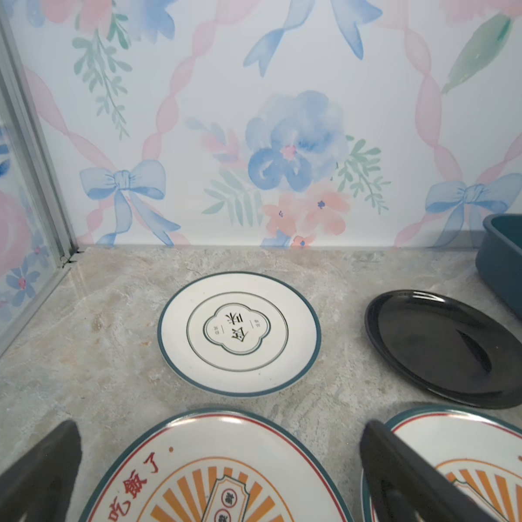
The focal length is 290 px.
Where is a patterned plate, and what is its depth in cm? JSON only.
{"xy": [237, 325], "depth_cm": 34.1}
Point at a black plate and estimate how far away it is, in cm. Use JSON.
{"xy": [440, 341], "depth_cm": 31.9}
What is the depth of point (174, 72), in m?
0.40
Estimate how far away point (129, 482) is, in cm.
21.1
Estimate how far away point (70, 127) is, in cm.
44.1
